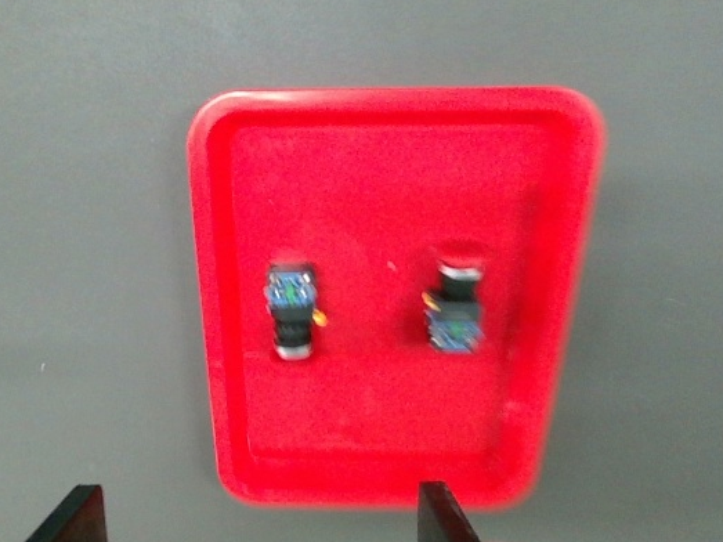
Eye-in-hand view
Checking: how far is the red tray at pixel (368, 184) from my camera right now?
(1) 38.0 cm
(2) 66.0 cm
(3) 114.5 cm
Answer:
1
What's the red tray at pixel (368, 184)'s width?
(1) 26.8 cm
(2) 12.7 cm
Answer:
1
